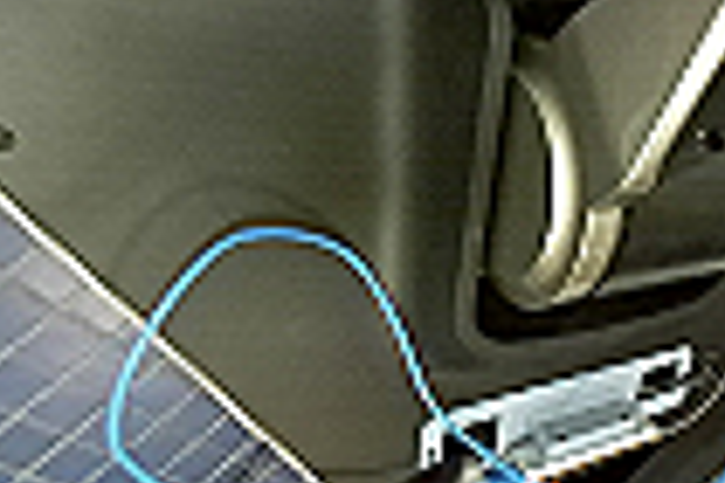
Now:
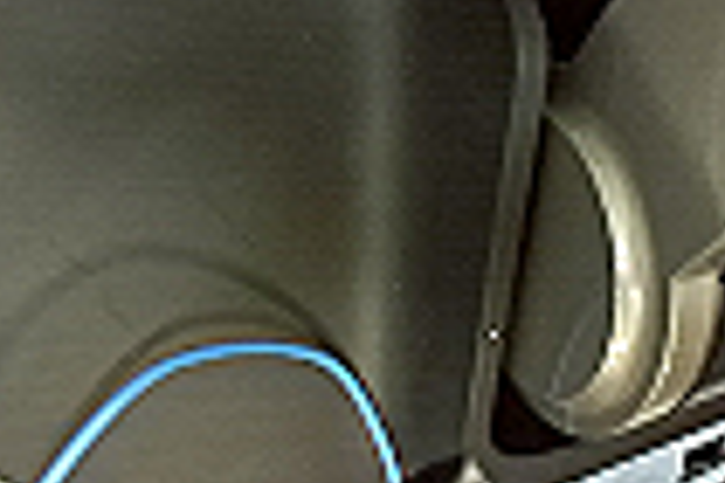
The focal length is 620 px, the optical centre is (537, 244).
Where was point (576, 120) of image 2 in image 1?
[531, 75]
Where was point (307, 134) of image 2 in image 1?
[344, 84]
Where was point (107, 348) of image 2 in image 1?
[204, 227]
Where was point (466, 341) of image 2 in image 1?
[454, 241]
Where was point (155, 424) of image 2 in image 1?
[232, 287]
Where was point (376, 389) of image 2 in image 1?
[388, 282]
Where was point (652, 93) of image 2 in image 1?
[578, 54]
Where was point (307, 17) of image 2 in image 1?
[347, 1]
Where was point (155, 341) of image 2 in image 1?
[236, 225]
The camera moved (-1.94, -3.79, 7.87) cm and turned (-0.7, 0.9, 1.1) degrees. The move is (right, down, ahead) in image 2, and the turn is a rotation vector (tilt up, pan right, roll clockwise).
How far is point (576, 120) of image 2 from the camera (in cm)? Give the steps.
Match in image 1: (531, 75)
Lens distortion: small
Without the rotation = (531, 75) rotated by (0.7, -0.9, -1.1) degrees = (518, 67)
Disparity in x = 518 - 576 = -58 px
Pixels from centre = 518 - 537 = -19 px
Depth = (focal length * move right - pixels from centre * move ahead) / disparity = (620 * (-1.94) - (-19) * 7.87) / (-58) = (-1202.8 - (-149.53)) / (-58) = -1053.27 / (-58) = 18.2 cm
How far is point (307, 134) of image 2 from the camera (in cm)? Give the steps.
Match in image 1: (344, 84)
Lens distortion: small
Without the rotation = (344, 84) rotated by (0.7, -0.9, -1.1) degrees = (329, 79)
Disparity in y = 79 - 134 = -55 px
Pixels from centre = 79 - 244 = -165 px
Depth = (focal length * move down - pixels from centre * move ahead) / disparity = (620 * (-3.79) - (-165) * 7.87) / (-55) = (-2349.8 - (-1298.55)) / (-55) = -1051.25 / (-55) = 19.1 cm
